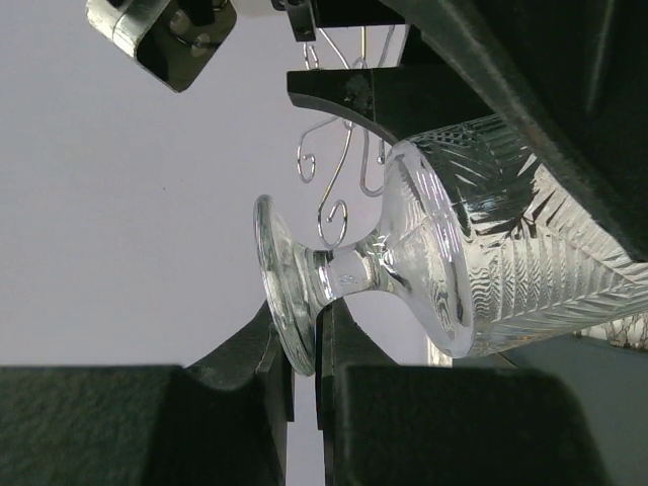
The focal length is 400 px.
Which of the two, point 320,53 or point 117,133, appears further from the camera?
point 320,53

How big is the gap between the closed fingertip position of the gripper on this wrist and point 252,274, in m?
0.567

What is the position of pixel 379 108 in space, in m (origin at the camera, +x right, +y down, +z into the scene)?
(0.022, -0.060, 0.170)

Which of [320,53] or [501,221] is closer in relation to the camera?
[501,221]

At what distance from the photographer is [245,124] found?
70.9 centimetres

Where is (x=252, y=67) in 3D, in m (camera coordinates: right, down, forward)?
(-0.136, -0.329, 0.718)

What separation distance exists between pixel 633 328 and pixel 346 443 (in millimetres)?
513

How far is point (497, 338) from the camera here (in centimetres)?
10.0

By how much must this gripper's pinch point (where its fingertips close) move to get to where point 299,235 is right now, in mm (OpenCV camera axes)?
(-45, -42, 583)

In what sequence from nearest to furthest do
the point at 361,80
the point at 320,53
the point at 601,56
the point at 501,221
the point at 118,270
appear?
the point at 601,56, the point at 501,221, the point at 361,80, the point at 118,270, the point at 320,53

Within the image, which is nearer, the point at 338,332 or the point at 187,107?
the point at 338,332

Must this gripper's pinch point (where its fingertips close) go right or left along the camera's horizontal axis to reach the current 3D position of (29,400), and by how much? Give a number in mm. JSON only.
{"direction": "left", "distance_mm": 18}

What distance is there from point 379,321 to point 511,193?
70.3cm

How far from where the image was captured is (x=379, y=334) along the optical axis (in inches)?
30.41

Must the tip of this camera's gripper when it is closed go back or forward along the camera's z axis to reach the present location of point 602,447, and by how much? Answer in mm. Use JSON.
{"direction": "forward", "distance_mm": 254}

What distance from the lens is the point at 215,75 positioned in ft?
2.281

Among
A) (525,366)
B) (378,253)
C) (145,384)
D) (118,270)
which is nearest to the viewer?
(145,384)

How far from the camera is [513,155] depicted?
95 mm

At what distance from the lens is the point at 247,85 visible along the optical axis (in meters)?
0.714

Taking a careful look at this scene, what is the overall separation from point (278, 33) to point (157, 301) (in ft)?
1.739

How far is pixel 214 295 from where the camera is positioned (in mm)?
679

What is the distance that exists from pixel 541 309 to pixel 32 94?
762 millimetres

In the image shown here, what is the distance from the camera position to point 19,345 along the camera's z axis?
589mm

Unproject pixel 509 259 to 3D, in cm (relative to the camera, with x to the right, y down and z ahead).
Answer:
(4.2, 0.3, 9.0)

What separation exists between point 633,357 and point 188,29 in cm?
45.7

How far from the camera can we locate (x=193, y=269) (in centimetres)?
67.0

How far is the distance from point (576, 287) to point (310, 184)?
0.668m
